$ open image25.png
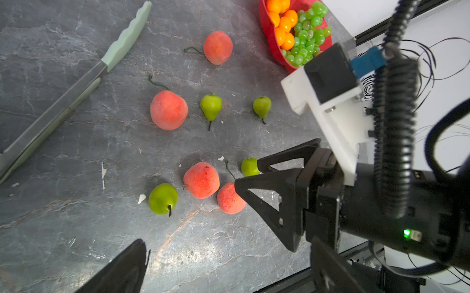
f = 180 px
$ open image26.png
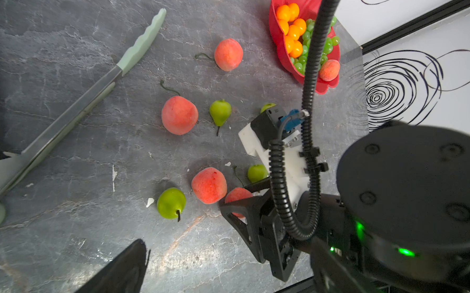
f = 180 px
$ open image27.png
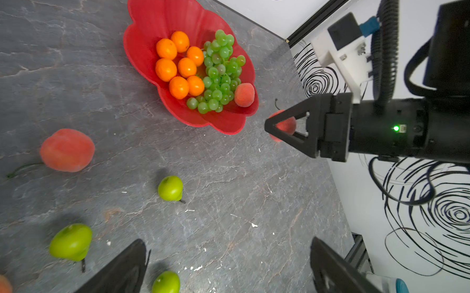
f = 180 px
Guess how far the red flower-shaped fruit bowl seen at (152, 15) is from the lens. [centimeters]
27.9 cm

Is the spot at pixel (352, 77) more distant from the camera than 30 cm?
no

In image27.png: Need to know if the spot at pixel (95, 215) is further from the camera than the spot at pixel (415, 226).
no

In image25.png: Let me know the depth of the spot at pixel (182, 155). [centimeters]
23.2 cm

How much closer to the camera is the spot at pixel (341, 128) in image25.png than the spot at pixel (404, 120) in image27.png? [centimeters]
3.2 cm

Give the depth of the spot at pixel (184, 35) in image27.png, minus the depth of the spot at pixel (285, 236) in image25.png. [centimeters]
15.3 cm

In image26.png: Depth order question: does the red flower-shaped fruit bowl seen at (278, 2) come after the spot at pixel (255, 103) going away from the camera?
yes

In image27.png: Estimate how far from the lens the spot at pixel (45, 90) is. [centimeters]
19.4 cm

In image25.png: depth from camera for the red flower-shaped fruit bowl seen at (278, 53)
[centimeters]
32.5 cm

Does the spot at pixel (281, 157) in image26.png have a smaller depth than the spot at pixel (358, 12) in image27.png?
yes

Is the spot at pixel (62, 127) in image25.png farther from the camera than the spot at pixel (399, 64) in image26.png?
no

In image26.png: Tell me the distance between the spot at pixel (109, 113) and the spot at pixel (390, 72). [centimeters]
93.0 cm

